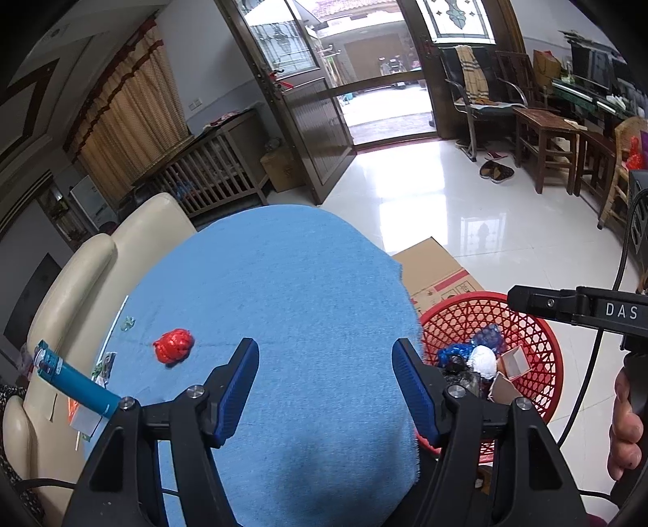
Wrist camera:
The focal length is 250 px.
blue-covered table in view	Yes.
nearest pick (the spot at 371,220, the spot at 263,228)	The spot at 263,228.
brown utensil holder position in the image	Brown utensil holder not found.
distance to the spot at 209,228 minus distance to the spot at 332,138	-116.8 centimeters.
